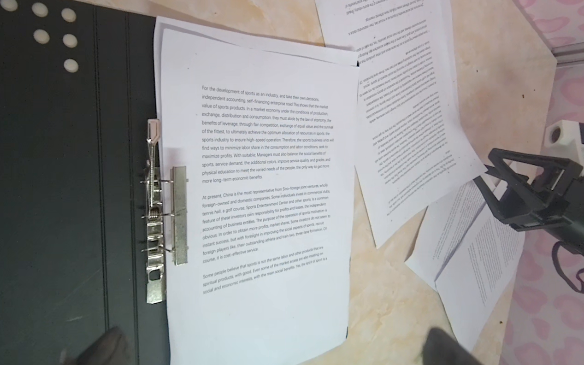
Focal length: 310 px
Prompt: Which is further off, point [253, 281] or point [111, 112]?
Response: The farther one is point [253, 281].

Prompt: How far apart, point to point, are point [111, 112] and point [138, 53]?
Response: Close to 4.4 centimetres.

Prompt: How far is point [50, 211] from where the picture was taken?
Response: Roughly 19.3 centimetres.

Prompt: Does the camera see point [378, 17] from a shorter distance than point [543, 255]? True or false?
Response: True

